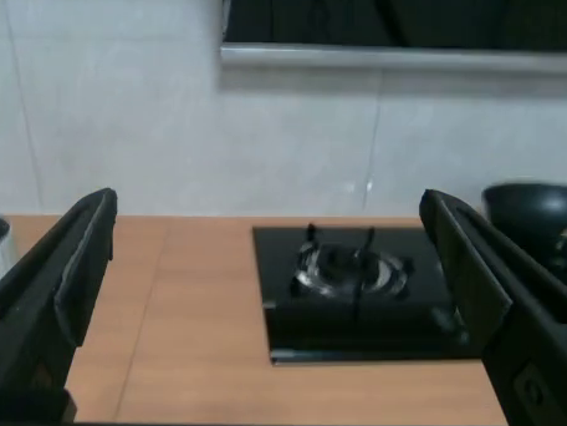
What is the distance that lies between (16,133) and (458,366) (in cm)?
96.2

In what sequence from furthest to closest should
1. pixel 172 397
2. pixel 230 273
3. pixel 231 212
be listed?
pixel 231 212, pixel 230 273, pixel 172 397

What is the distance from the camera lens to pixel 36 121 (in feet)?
2.77

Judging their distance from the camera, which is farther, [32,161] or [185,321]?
[32,161]

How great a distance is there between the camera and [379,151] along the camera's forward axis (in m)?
1.00

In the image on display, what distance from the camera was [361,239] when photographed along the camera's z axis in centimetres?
92.0

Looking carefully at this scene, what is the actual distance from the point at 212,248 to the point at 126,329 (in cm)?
28.1

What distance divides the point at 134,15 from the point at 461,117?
0.77m

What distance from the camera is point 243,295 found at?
70.2 centimetres

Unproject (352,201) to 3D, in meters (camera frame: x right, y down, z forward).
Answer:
(0.170, -0.029, 1.050)

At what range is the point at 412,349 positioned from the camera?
2.043 feet

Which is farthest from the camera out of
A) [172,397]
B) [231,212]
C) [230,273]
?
[231,212]

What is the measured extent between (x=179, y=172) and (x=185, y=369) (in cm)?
52.2

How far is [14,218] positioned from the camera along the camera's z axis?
0.90 meters

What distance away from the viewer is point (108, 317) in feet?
2.02

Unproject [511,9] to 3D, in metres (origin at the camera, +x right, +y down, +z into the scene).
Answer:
(0.430, -0.387, 0.812)

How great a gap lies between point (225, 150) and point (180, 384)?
1.839 feet

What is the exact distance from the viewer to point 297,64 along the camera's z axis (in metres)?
0.81

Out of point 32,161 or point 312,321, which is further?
point 32,161

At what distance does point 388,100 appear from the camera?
3.120 ft

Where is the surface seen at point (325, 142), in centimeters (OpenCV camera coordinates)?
(9.5, -16.5, 97.0)

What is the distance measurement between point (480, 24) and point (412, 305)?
55.4cm
